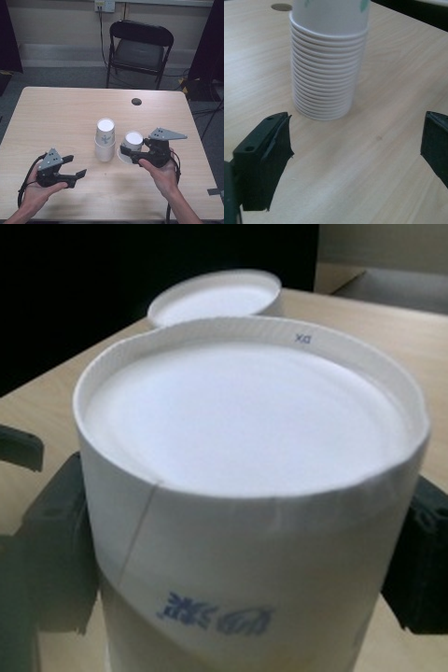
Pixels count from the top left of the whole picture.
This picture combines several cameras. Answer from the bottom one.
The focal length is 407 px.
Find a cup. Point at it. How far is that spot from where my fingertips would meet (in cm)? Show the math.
Where the fingertips would meet: pixel (223, 471), depth ≈ 11.2 cm
Cup: pixel (245, 504), depth ≈ 5.2 cm
Ahead = object depth - fingertip depth = 5.2 - 11.2 = -6.0 cm
Right of the fingertips ≈ -0.2 cm
Down from the fingertips ≈ 0.1 cm
Total distance = sqrt(ahead^2 + right^2 + down^2) = sqrt((-6.0)^2 + (-0.2)^2 + 0.1^2) = 6.0 cm
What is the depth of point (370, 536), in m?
0.060
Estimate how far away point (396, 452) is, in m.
0.064
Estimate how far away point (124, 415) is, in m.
0.073
